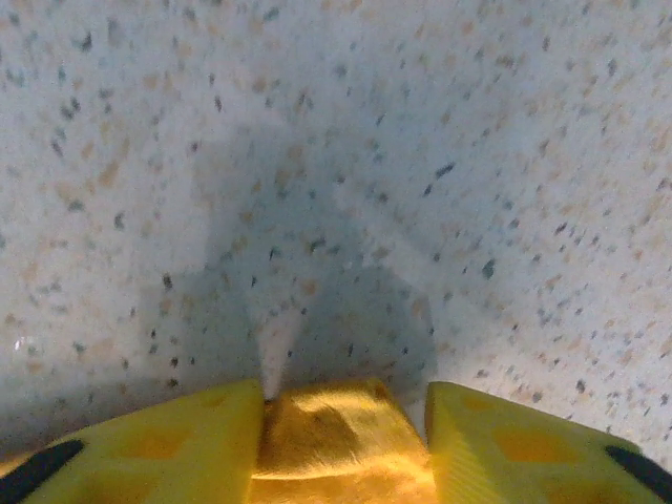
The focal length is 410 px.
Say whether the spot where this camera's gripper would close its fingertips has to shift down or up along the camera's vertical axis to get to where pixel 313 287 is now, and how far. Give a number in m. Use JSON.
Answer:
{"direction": "up", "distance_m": 0.026}

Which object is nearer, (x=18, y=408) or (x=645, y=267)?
(x=18, y=408)

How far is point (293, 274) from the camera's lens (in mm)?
90

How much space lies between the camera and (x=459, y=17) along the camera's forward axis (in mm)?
87

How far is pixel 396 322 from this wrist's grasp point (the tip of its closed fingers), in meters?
0.022

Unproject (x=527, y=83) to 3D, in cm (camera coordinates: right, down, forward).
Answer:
(4.3, -3.8, 9.2)

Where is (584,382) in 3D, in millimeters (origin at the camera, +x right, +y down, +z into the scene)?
(67, 35, 108)

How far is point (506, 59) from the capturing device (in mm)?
90

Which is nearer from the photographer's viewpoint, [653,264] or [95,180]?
[95,180]

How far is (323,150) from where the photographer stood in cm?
8.7

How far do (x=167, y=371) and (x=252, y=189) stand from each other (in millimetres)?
44

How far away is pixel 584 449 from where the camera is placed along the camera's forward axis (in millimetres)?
61

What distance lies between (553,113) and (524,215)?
0.024 m

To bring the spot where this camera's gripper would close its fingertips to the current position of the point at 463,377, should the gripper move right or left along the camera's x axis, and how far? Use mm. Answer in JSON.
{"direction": "right", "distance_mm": 31}

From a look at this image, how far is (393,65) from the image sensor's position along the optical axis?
86 mm

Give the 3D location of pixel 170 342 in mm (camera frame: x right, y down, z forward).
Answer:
(-36, 20, 88)

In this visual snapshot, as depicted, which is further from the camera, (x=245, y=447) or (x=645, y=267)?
(x=645, y=267)

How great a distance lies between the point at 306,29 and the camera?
82 mm

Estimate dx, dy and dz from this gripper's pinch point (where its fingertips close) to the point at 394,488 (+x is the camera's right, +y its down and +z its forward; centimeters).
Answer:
(1.2, 2.1, 0.1)

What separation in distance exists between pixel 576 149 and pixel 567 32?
2.6 cm

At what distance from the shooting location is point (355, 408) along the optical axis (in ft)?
0.281

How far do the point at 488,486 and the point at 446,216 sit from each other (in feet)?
0.185

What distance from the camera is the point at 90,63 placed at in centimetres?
7.7

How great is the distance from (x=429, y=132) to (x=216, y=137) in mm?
46

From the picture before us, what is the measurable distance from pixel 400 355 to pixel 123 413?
0.209 ft
